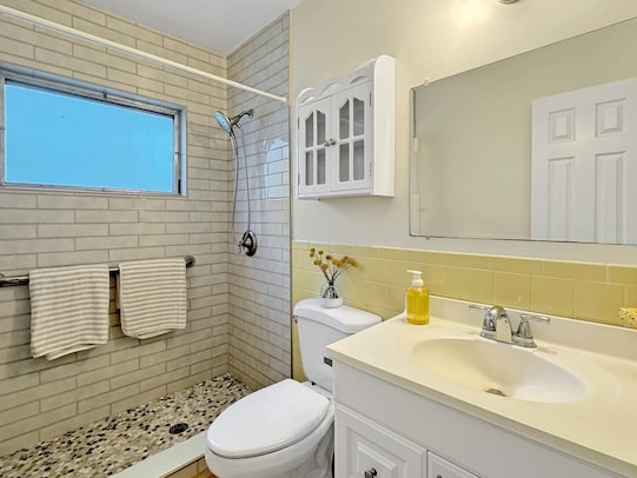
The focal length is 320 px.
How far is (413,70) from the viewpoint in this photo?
4.03ft

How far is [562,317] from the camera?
2.94ft

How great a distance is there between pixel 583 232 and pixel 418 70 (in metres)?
0.83

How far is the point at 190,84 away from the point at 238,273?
1.38 metres

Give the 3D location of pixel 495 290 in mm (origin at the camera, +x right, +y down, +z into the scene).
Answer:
(594, 169, 1031)

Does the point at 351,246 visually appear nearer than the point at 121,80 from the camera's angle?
Yes

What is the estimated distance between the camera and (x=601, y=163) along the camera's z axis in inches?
33.0

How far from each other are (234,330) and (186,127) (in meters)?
1.50

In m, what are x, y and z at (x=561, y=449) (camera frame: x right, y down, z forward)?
(0.42, 0.36, 0.54)

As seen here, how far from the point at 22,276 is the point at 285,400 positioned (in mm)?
1508

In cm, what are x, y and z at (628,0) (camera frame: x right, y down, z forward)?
(83, -64, 76)

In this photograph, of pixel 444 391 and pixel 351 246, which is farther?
pixel 351 246

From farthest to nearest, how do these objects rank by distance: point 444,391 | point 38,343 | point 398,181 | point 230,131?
1. point 230,131
2. point 38,343
3. point 398,181
4. point 444,391

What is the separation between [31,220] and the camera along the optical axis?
5.74 ft

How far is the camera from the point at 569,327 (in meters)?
0.88

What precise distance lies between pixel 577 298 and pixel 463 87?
790mm

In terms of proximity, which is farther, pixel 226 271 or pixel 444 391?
pixel 226 271

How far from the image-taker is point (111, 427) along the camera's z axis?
195cm

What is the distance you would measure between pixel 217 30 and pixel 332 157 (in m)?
1.39

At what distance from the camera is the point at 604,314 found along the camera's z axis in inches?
32.6

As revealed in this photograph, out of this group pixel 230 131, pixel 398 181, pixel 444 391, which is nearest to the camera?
pixel 444 391

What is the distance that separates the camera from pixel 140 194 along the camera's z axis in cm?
207

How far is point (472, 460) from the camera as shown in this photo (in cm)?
66
